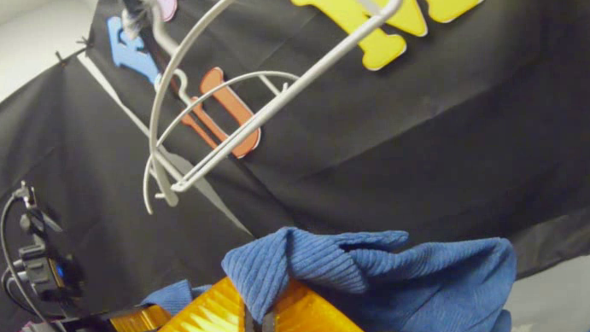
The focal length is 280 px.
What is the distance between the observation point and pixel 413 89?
515 mm

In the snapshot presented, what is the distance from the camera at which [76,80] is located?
28.69 inches

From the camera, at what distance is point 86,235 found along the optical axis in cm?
78.5

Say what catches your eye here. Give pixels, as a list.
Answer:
- white hangers (253, 77)
- blue garment (389, 273)

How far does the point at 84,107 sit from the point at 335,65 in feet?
2.88

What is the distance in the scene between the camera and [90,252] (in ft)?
2.58

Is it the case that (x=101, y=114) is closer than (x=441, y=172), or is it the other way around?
(x=441, y=172)

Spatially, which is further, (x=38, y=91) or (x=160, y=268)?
(x=160, y=268)

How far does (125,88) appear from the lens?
0.77 metres

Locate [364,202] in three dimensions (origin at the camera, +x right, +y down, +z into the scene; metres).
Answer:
(0.192, 0.114, 0.734)

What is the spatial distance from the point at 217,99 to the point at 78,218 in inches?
28.76

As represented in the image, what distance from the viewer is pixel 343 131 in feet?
2.08

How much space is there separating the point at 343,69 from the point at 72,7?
1.55m

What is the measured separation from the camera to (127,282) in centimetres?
86.9

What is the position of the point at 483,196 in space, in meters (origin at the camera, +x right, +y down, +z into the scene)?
(0.509, 0.093, 0.603)

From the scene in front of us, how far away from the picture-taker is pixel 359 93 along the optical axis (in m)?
0.57

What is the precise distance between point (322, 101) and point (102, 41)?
0.77 metres

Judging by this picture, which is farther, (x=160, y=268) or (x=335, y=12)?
(x=160, y=268)
